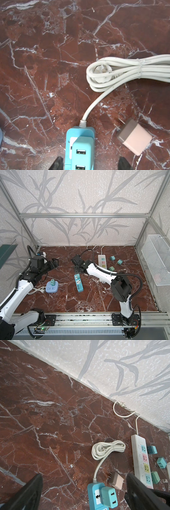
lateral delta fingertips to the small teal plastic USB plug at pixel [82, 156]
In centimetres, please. 0.8 centimetres to the left
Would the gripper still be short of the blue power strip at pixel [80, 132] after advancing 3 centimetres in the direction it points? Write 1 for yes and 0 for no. 1
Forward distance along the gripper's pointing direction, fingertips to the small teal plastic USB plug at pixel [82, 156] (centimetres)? 3.6 centimetres
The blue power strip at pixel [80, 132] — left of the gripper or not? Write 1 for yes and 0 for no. 1
